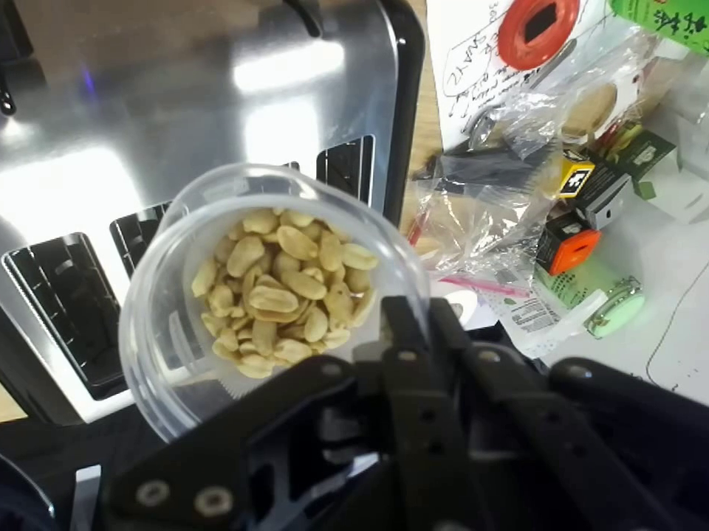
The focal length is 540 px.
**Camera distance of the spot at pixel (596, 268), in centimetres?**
90.6 centimetres.

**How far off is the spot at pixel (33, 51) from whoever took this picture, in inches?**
8.5 inches.

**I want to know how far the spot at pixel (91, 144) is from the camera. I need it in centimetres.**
23.8 centimetres.

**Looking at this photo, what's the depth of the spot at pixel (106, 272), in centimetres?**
28.8 centimetres.

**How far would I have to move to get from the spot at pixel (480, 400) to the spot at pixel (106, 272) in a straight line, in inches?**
9.3 inches.

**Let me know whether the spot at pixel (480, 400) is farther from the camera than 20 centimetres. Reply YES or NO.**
NO.

